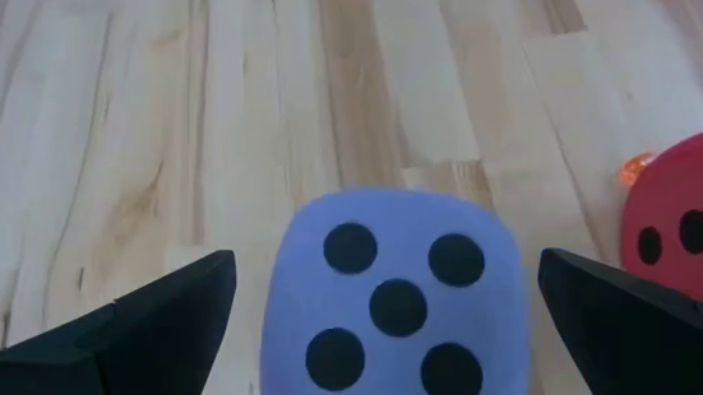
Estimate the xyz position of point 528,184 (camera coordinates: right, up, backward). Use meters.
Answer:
(0.095, 0.007, -0.221)

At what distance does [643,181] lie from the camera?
0.612 ft

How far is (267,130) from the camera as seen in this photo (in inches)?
9.64

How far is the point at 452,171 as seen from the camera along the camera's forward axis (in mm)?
227

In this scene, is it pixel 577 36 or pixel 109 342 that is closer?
pixel 109 342

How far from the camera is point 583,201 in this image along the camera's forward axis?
215 millimetres

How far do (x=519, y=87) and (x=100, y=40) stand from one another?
0.279 m

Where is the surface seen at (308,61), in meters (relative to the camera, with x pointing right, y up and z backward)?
(-0.028, 0.087, -0.263)

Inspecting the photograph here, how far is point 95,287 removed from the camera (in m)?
0.215

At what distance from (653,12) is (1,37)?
17.34 inches

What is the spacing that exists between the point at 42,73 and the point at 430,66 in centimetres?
25.6

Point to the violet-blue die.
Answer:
[392, 312]

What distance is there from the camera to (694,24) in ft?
0.832

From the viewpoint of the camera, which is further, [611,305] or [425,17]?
[425,17]

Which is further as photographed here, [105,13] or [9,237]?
[105,13]

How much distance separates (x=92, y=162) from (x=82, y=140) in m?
0.019

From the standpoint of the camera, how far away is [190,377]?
83 millimetres

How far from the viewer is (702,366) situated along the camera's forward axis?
0.208 ft
